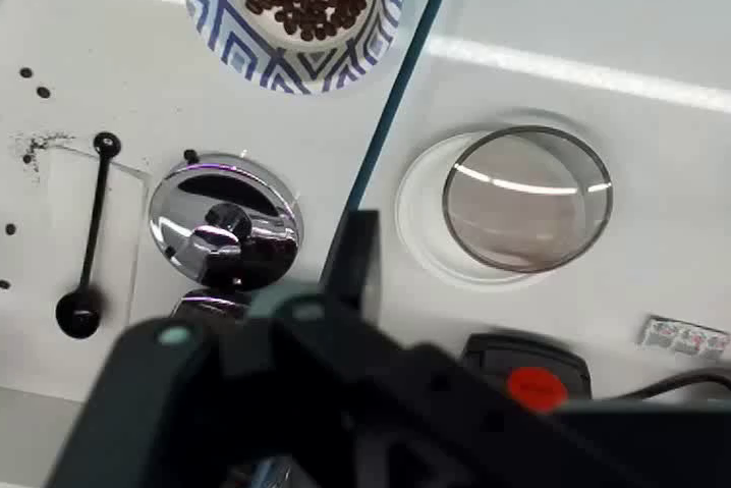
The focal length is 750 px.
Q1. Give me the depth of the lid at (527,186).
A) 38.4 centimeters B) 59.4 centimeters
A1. B)

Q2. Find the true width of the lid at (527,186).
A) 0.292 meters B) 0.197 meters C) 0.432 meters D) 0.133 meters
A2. D)

